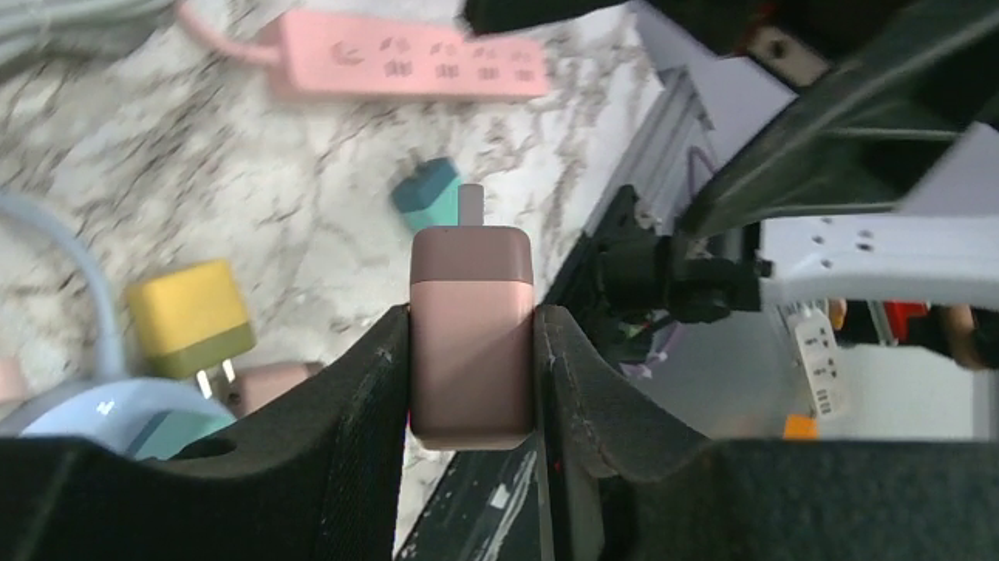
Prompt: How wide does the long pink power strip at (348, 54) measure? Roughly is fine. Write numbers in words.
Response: Five centimetres.

